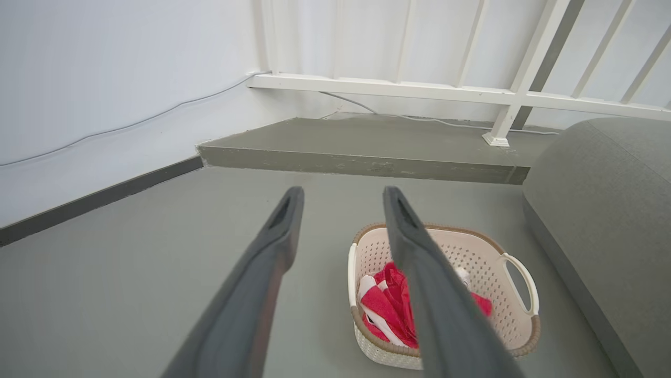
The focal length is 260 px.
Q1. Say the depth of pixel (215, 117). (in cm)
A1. The camera is 78.9cm from pixel (215, 117).

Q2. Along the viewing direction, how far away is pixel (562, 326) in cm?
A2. Depth: 47.9cm.

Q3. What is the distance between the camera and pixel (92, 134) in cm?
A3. 60.2cm, roughly.

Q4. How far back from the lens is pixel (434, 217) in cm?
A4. 70.6cm from the camera.

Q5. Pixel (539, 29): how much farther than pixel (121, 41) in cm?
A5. Approximately 15.5cm.

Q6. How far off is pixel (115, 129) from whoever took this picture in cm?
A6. It's about 63.0cm away.

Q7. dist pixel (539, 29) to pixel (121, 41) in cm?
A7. Around 109.1cm.

